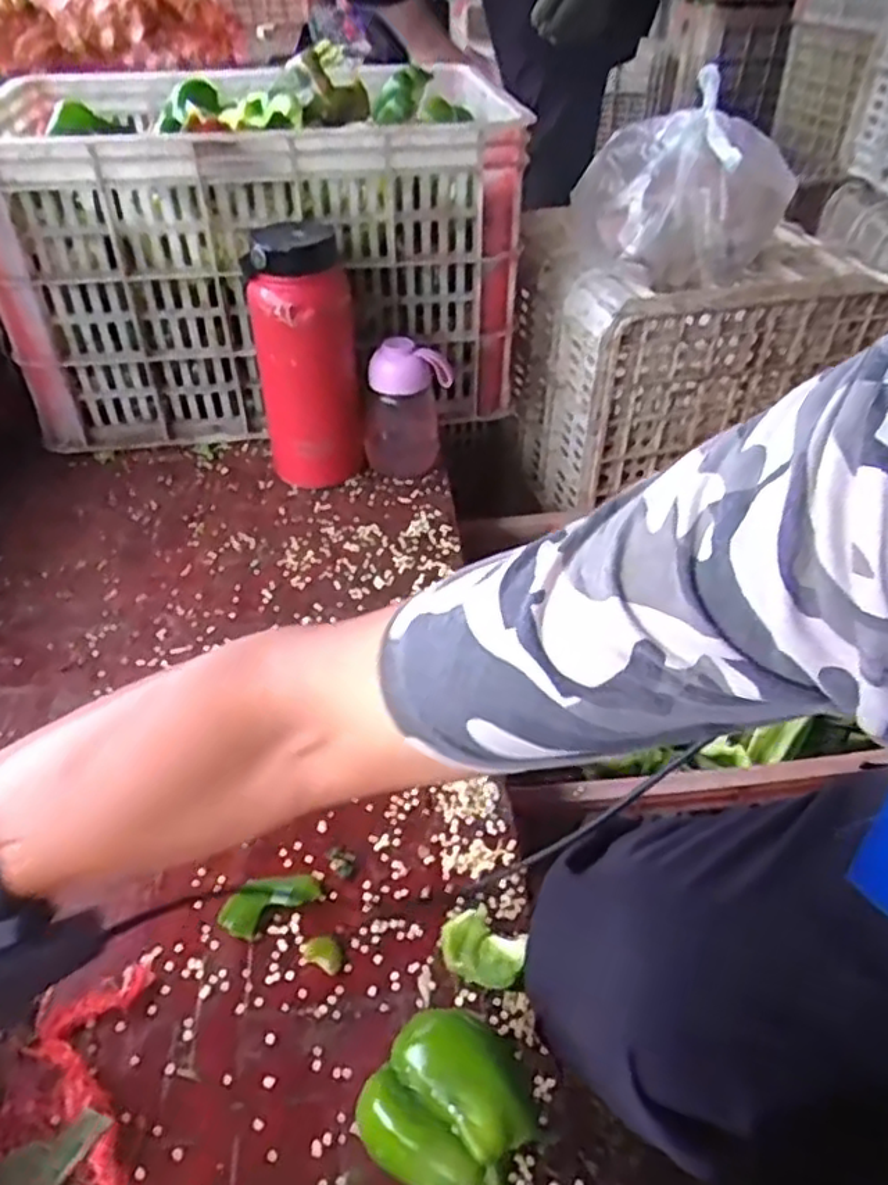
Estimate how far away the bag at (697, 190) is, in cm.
75.4
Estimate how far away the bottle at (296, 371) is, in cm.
72.1
